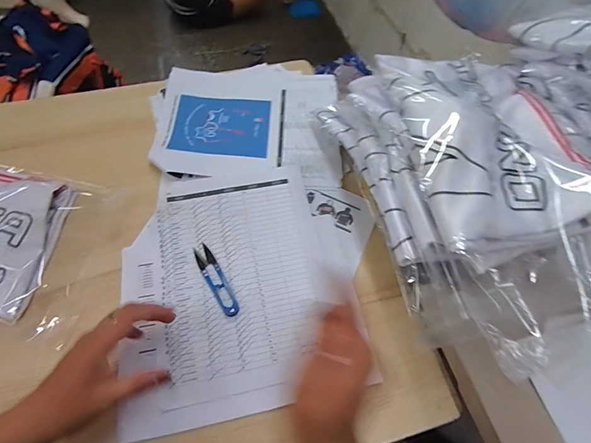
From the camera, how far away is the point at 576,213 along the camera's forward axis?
0.33m

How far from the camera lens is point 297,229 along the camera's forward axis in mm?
476

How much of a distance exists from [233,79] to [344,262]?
1.239 feet

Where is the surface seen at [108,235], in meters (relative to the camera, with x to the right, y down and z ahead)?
(-0.247, 0.019, 0.461)

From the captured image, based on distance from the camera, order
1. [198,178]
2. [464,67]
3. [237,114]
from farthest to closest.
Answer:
[237,114] > [198,178] > [464,67]

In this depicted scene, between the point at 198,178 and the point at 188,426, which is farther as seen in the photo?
the point at 198,178

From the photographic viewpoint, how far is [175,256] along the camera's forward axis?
45.5cm

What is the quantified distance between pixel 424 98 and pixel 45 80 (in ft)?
2.26

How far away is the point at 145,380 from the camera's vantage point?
313 millimetres

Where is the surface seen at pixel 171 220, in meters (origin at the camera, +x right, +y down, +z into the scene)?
(-0.167, -0.002, 0.470)

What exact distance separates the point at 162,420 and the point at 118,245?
0.22m

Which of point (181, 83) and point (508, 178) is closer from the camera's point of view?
point (508, 178)

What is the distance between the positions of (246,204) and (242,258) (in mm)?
77

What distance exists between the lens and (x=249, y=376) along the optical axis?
392mm

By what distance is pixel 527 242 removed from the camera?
0.34 m

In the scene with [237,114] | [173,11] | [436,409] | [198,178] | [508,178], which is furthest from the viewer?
[173,11]

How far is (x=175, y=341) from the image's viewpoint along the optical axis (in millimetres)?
406

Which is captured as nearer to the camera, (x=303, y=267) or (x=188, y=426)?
(x=188, y=426)

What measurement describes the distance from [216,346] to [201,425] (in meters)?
0.08

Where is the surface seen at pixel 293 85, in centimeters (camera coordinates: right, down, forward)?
(-0.3, -23.4, 59.8)

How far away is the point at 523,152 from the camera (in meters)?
0.36

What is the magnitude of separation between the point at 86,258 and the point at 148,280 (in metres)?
0.09

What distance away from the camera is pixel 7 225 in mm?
427
